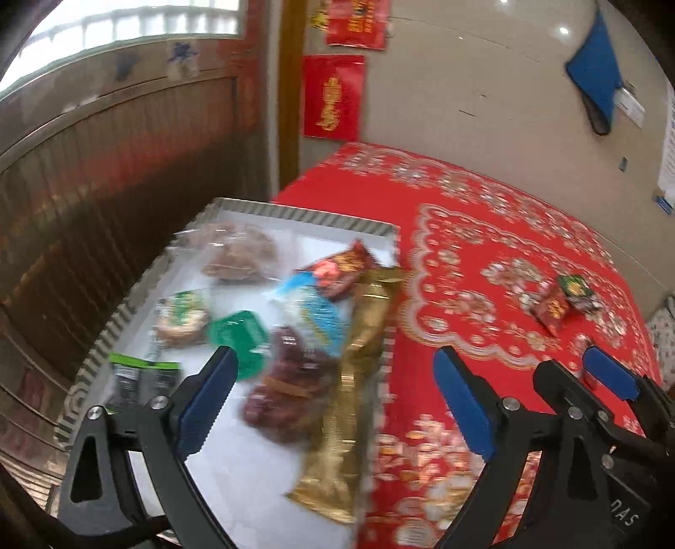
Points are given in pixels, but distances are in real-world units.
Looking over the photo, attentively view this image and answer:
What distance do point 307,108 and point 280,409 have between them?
2.488ft

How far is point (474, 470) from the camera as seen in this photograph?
5.32 inches

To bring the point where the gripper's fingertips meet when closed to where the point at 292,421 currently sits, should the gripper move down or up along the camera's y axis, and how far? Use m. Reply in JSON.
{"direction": "down", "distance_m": 0.049}

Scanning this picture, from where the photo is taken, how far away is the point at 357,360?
0.157 metres

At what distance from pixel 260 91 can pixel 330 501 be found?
2.448 ft

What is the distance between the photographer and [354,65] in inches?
19.93

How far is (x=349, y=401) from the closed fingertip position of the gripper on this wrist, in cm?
4.0

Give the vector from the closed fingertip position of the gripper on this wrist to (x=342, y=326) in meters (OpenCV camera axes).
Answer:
(0.006, 0.002, 0.065)

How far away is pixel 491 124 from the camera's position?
0.497 meters

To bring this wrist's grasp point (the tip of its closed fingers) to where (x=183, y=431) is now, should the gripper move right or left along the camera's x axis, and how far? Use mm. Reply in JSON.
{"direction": "left", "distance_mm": 45}

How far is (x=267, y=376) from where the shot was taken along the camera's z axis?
0.493ft

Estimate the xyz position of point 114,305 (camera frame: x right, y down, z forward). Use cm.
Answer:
(-38.1, 4.7, 32.9)

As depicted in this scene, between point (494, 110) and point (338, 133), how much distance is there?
0.439 meters

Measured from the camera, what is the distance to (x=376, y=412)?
14.2cm

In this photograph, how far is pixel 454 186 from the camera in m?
0.489

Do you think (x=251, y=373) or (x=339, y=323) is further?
(x=339, y=323)

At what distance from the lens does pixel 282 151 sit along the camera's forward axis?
0.669 metres

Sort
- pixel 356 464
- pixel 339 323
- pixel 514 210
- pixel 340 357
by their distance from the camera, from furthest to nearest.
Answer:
pixel 514 210 > pixel 339 323 > pixel 340 357 > pixel 356 464

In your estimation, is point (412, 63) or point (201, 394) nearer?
point (201, 394)

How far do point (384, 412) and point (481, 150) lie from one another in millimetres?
686

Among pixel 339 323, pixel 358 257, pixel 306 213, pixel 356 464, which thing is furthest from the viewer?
pixel 306 213

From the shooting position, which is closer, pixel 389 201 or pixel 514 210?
pixel 389 201

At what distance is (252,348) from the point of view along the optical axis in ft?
0.581

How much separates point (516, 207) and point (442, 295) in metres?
0.412

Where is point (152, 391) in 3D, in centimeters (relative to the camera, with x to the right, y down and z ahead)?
(-12.4, 7.7, 13.3)

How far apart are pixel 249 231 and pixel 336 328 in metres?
0.134

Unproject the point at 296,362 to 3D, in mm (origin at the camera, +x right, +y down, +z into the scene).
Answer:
(-24, 52, 155)
